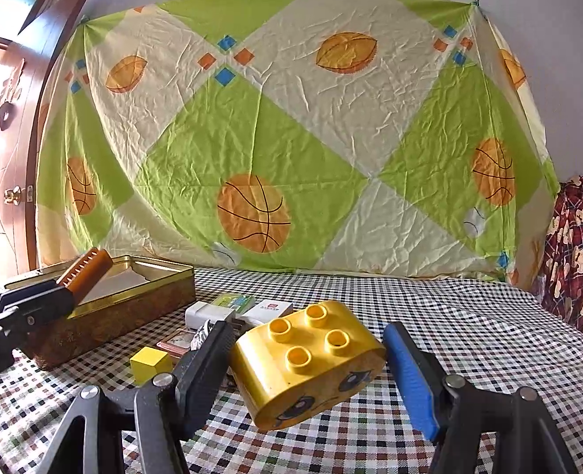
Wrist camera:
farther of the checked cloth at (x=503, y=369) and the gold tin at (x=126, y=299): gold tin
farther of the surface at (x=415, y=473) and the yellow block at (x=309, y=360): surface at (x=415, y=473)
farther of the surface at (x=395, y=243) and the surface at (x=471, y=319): surface at (x=395, y=243)
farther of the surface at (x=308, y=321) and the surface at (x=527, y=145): surface at (x=527, y=145)
